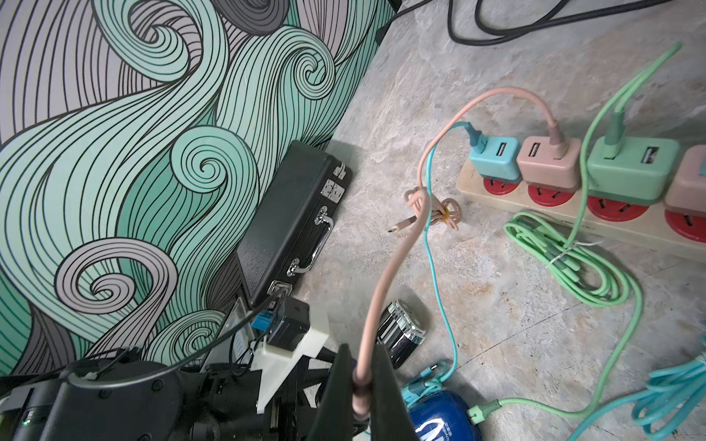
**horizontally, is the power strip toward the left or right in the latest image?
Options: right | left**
right

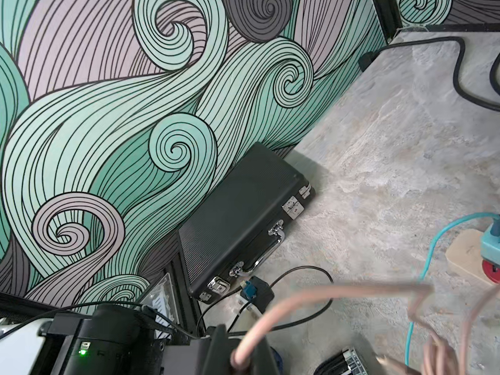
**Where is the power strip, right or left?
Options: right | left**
right

